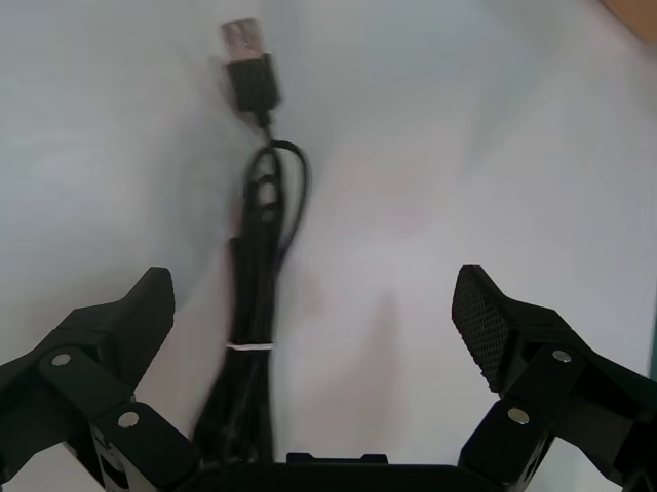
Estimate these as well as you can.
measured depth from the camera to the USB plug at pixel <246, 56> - 18.4 cm.
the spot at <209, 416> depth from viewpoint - 18.0 cm.
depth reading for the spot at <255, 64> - 18.2 cm.
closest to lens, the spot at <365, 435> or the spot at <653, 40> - The spot at <365, 435>.
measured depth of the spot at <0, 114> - 15.6 cm.
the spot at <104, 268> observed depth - 16.8 cm.
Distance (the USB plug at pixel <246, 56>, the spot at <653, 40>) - 28.0 cm.
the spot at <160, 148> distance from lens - 17.9 cm.
